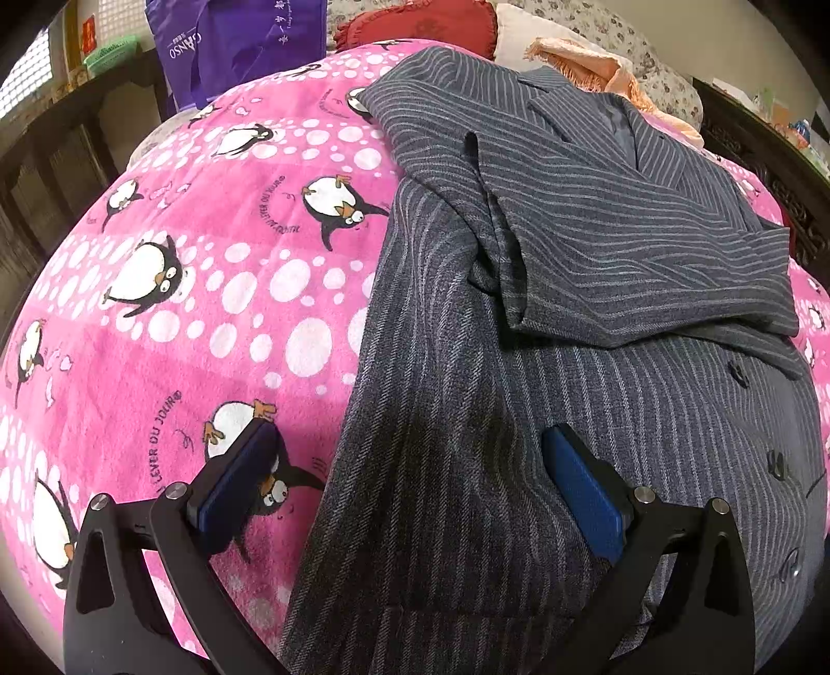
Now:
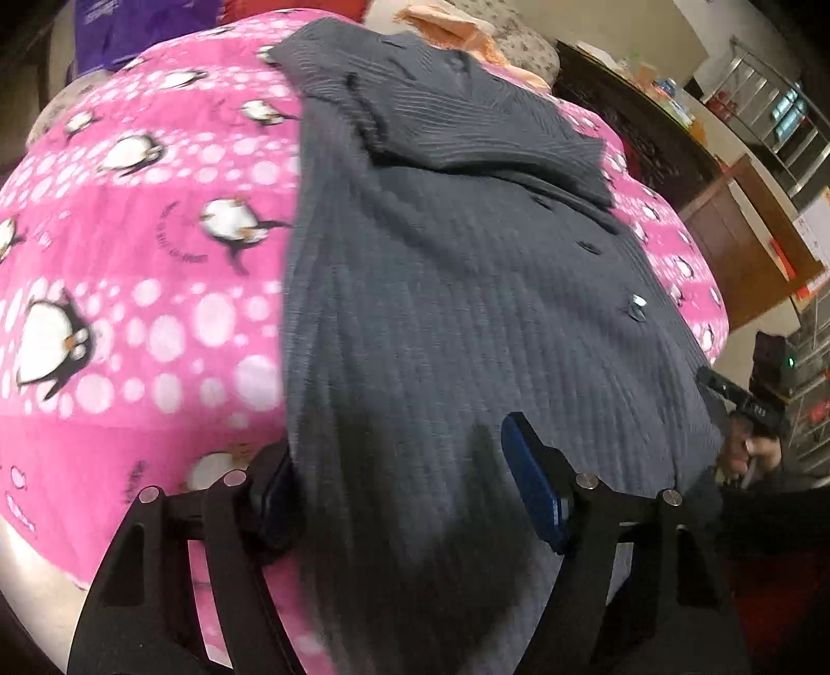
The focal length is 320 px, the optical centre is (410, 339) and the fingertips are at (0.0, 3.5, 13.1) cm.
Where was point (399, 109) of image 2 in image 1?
[553, 202]
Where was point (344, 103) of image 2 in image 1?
[455, 197]
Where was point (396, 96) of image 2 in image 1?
[546, 175]
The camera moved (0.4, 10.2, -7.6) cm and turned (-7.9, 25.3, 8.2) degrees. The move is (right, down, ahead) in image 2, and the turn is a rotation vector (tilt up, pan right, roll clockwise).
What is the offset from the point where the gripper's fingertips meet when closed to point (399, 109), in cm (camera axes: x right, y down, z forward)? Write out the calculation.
In image 1: (553, 202)
Lens distortion: too large to triangulate
Depth ≈ 21.4 cm
Right of the camera ≈ -0.9 cm
Down from the camera ≈ -19.0 cm
Offset = (right, down, depth) - fingertips = (-0.9, -19.0, 21.4) - (0.0, 3.5, 13.1) = (-0.9, -22.5, 8.3) cm
Between the fingers? no
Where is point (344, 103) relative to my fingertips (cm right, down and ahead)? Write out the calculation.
In image 1: (455, 197)
Lens distortion: too large to triangulate
Depth ≈ 19.4 cm
Right of the camera ≈ -5.1 cm
Down from the camera ≈ -18.3 cm
Offset = (right, down, depth) - fingertips = (-5.1, -18.3, 19.4) - (0.0, 3.5, 13.1) = (-5.1, -21.8, 6.3) cm
Between the fingers? no
